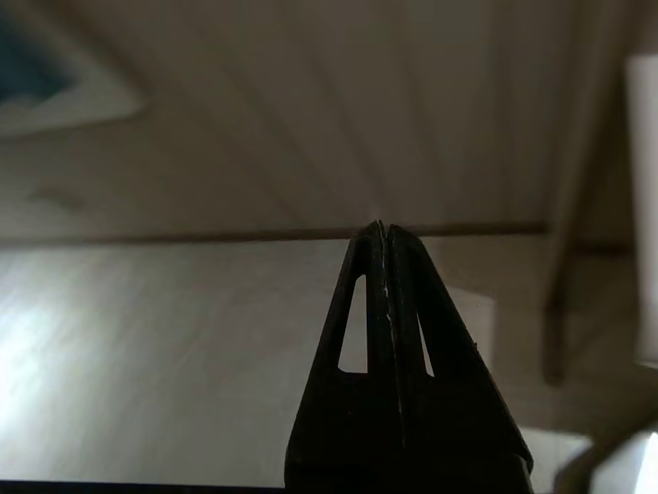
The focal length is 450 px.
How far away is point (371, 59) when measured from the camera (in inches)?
23.85

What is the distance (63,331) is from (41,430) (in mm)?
317

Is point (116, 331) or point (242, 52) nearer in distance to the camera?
point (242, 52)

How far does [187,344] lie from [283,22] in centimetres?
103.5

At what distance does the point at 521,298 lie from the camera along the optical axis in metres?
1.01

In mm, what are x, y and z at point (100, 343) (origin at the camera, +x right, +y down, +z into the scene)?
(-748, 317, 1482)

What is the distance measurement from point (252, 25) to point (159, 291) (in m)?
1.07

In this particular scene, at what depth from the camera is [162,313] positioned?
1.42 m

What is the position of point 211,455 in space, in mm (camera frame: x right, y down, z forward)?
(-317, 567, 1209)

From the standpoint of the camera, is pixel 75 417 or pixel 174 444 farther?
pixel 75 417

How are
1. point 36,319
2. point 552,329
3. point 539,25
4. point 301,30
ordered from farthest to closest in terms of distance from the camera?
point 36,319
point 552,329
point 301,30
point 539,25

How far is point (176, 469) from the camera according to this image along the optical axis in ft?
4.07

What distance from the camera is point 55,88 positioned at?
761mm

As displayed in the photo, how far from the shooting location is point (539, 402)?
0.92 meters

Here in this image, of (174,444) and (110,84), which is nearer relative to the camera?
(110,84)

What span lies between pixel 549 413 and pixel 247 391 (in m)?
0.76

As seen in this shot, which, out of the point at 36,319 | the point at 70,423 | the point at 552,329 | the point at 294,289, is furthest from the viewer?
the point at 36,319

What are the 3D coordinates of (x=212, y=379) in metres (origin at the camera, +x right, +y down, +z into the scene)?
(-0.329, 0.380, 1.280)

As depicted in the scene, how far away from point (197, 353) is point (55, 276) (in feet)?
2.32

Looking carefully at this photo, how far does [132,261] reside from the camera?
60.31 inches

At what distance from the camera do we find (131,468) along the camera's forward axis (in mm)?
1298

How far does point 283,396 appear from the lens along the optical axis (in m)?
1.18

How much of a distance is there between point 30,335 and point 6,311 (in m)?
0.18
